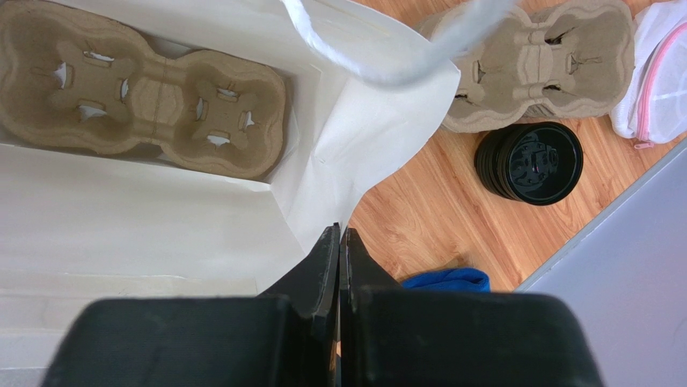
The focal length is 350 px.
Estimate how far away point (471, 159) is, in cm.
43.1
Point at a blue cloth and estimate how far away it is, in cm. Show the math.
Location: (457, 280)
Endpoints: (411, 277), (489, 280)
Apparent size = √((489 - 411)² + (280 - 277)²) = 78 px
Real size ≈ 9.4 cm
Depth = focal length · real size / apparent size = 350 · 9.4 / 78 = 42.2 cm
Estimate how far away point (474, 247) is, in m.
0.462
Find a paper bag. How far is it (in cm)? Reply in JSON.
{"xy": [151, 221], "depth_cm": 30.0}
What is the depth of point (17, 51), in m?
0.223
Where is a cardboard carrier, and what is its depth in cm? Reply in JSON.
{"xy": [549, 69], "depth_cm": 31.1}
